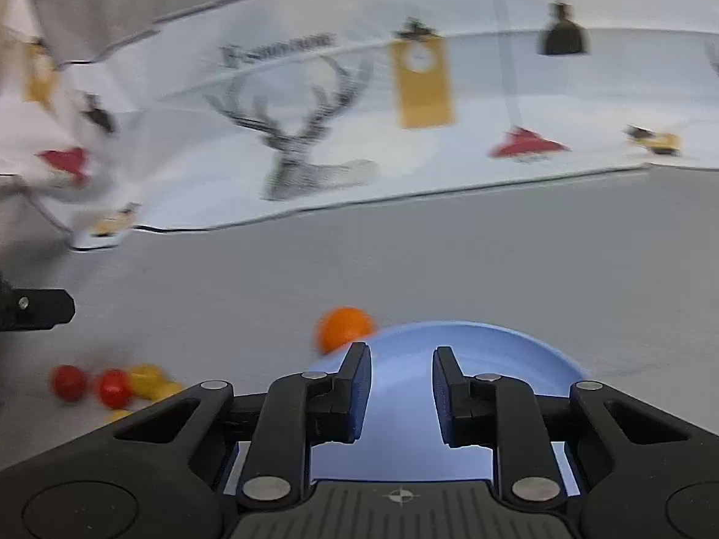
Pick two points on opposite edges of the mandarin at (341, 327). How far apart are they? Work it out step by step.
Real size ≈ 4.3 cm
Edge pixels: (314, 340), (369, 314)
Size in the image = √((369 − 314)² + (340 − 314)²) = 61 px
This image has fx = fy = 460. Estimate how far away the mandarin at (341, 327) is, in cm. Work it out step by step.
Distance = focal length × real size / size in the image = 460 × 4.3 / 61 = 32.4 cm
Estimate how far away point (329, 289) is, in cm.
35.2
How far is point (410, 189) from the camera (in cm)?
43.3
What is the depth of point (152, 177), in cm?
53.0
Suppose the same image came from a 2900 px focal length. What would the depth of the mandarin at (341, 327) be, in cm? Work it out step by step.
Distance = focal length × real size / size in the image = 2900 × 4.3 / 61 = 204.4 cm
